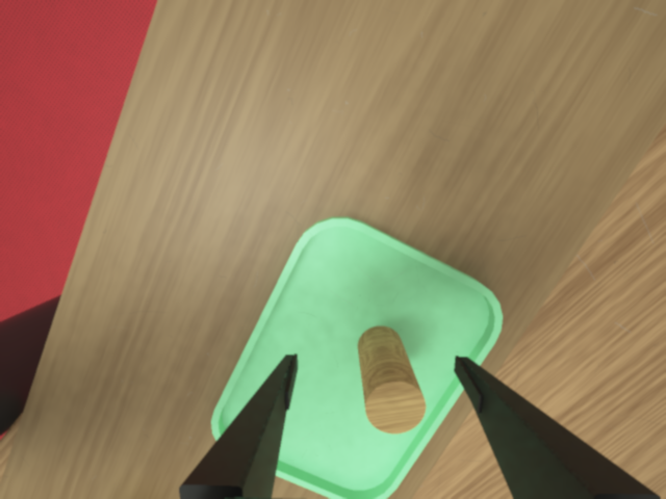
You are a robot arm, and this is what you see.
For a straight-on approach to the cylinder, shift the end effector 1.1 cm right and 3.3 cm down.
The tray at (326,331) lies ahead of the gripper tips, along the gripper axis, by 10.0 cm.
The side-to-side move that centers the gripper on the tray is 2.5 cm left.
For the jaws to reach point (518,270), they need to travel 11.2 cm right, 0.9 cm up and 10.6 cm forward.
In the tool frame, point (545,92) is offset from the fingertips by 11.5 cm right, 12.7 cm up and 10.6 cm forward.
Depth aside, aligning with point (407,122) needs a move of 2.8 cm right and 10.9 cm up.
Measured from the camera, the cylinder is 18.1 cm away.
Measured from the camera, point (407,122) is 21.8 cm away.
